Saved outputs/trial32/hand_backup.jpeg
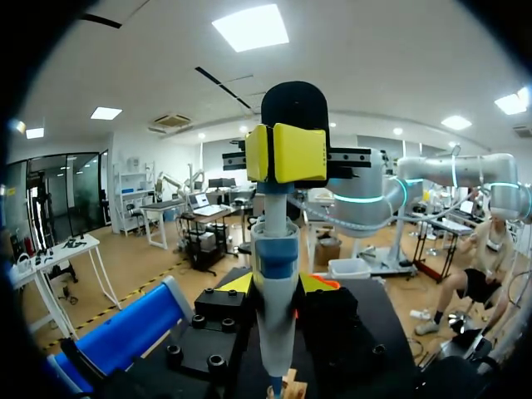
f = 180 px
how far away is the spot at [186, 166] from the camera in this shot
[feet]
18 ft
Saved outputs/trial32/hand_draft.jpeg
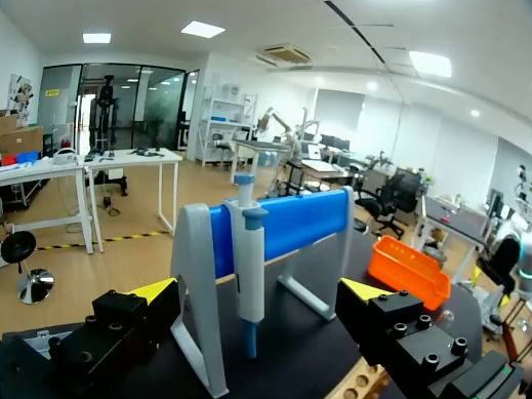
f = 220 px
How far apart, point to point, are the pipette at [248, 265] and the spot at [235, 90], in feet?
16 ft
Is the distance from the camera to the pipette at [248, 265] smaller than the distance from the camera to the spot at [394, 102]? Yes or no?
yes
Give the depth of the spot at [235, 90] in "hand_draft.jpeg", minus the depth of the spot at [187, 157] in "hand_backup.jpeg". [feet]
-4 ft
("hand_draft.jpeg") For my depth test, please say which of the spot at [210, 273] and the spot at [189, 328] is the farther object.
the spot at [189, 328]
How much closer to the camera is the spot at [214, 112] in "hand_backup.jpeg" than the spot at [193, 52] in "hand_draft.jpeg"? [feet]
2 ft
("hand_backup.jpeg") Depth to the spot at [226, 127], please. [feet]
14 ft
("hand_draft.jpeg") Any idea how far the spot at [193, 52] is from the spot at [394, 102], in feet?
16 ft
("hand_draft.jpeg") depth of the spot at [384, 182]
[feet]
12 ft
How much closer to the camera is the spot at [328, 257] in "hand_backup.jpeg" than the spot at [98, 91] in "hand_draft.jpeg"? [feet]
4 ft
